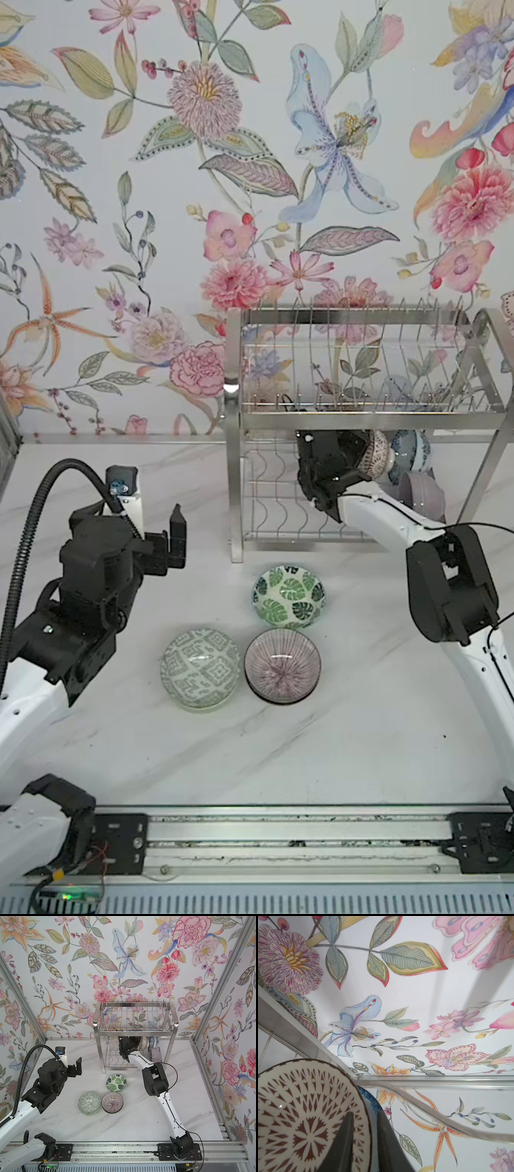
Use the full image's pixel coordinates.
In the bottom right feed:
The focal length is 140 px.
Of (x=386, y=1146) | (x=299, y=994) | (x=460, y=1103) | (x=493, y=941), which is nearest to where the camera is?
(x=386, y=1146)

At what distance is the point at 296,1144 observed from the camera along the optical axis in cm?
12.7

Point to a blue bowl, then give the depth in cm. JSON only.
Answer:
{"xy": [368, 1095], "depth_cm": 18.5}

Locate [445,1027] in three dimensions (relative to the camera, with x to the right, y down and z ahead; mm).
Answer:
(114, -32, 304)

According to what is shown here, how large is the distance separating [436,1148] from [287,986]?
1.848 ft

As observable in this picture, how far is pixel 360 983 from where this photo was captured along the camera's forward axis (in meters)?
0.200

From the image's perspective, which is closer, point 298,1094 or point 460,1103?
point 298,1094

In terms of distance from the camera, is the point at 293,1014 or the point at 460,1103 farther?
the point at 460,1103

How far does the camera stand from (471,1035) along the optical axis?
32.7 centimetres

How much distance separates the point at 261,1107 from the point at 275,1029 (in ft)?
0.216

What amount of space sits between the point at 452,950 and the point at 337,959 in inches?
5.28

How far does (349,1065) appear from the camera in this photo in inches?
18.01

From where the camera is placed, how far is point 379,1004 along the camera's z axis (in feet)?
0.791

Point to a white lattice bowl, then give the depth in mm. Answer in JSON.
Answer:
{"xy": [289, 1115], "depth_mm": 131}

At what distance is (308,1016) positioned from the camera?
0.241 m

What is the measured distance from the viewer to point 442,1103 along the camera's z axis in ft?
1.750

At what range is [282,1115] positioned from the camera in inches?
5.02

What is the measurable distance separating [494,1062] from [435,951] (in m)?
0.390

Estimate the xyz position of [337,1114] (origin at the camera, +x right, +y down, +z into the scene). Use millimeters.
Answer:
(-49, 65, 138)
